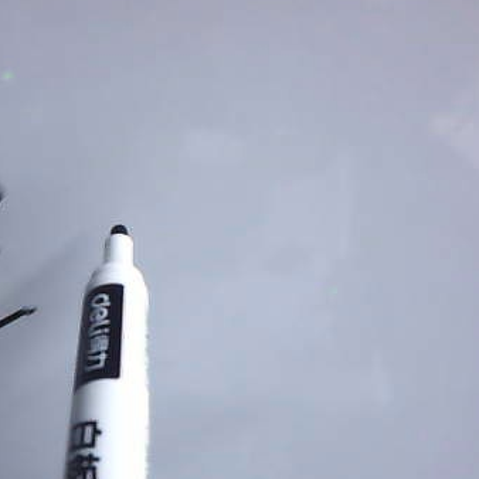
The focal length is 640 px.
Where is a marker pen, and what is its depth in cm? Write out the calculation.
Pixel: (102, 441)
Edges: (68, 445), (148, 455)
Span in pixels = √((148 − 68)² + (455 − 445)²) = 81 px
Actual span ≈ 1.4 cm
Depth = focal length × actual span / span in pixels = 640 × 1.4 / 81 = 11.1 cm
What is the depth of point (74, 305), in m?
0.230
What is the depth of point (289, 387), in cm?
23.7
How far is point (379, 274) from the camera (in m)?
0.211
